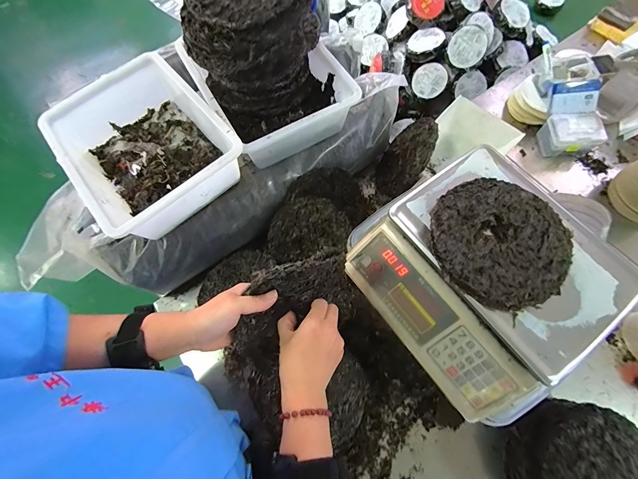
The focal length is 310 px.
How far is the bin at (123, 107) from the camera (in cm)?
63.5
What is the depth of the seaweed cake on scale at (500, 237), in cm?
45.6
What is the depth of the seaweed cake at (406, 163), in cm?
78.7
